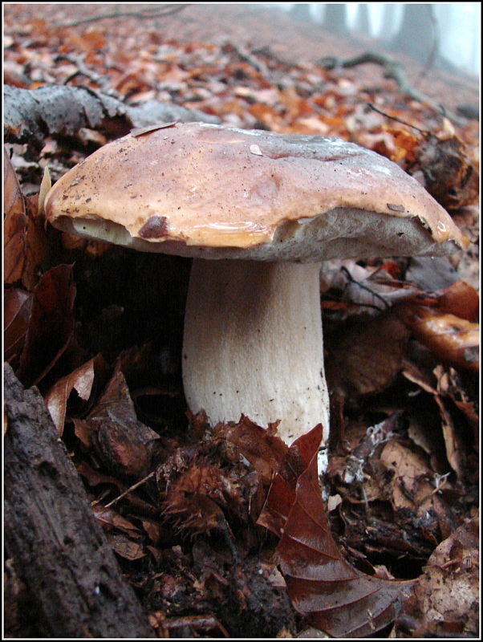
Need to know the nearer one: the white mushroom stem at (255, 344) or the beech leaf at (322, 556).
beech leaf

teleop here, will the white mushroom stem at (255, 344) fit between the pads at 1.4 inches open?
no

